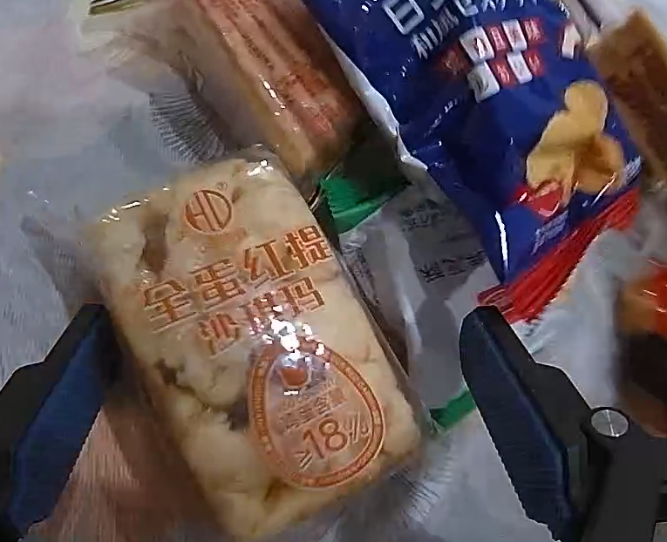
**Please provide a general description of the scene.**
Several packaged snacks lie close together on a pale surface. A clear-wrapped, pale block with orange Chinese lettering is in the foreground, and a shiny bag picturing chips is behind it. Two dark gripper jaws enter from the lower left and lower right.

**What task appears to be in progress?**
Picking up a packaged snack

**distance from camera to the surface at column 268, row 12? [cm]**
12.7

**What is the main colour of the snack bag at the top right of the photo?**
The snack bag is mainly blue.

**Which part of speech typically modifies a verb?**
An adverb

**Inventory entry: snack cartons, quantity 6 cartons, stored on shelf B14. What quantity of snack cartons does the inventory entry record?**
6 cartons

